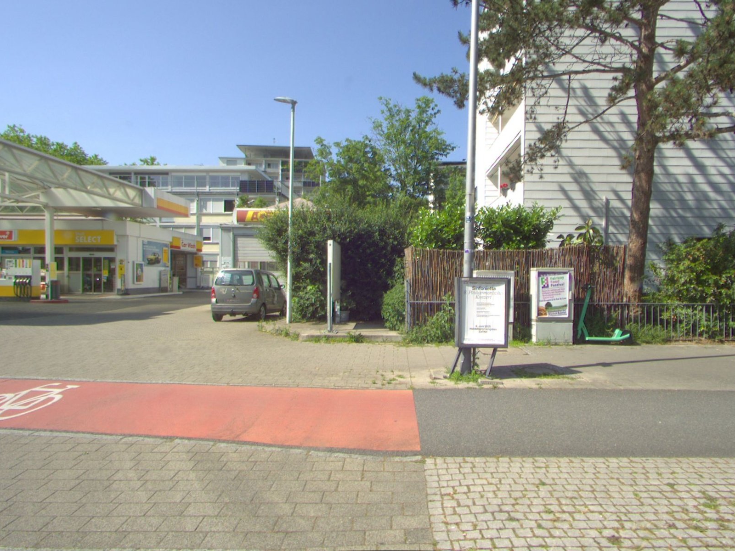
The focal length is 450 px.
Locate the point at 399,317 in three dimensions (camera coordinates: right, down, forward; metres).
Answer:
(0.69, 0.87, 9.57)

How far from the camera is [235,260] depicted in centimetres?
1883

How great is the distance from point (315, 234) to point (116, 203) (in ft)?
65.5

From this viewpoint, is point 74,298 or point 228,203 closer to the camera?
point 74,298

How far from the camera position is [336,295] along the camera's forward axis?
10.4m

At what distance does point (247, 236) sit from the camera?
18.8 m

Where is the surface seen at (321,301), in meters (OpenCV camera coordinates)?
(-1.17, 0.64, 11.61)

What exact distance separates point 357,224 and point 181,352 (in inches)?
206

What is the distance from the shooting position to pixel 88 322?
507 inches

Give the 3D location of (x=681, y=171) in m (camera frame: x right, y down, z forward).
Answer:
(10.21, -3.25, 14.23)

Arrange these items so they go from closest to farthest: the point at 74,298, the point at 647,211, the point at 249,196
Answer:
the point at 647,211 → the point at 74,298 → the point at 249,196

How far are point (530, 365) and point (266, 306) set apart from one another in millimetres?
9747

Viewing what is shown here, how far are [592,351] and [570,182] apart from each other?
814cm

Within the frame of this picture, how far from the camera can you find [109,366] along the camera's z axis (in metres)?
7.11

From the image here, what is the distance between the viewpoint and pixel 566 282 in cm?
852

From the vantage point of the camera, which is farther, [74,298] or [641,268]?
[74,298]

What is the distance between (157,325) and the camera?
12518mm

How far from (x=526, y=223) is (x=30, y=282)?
915 inches

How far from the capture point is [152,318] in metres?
14.5

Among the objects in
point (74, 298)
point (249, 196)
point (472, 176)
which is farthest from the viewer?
point (249, 196)

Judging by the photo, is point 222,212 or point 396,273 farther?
point 222,212

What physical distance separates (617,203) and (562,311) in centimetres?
790

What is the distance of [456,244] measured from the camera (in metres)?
10.0
